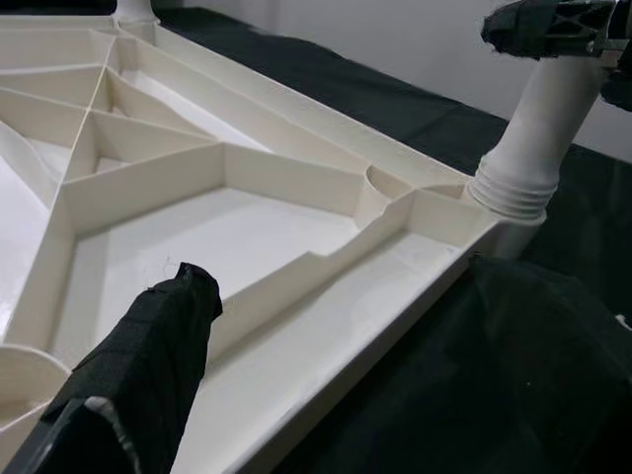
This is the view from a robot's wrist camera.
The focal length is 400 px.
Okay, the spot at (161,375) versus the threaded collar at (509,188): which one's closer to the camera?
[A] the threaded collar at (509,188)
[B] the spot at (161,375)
B
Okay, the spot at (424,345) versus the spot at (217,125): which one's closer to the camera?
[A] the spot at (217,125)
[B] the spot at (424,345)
B
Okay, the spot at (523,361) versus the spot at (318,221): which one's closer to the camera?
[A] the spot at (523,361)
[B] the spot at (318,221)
A
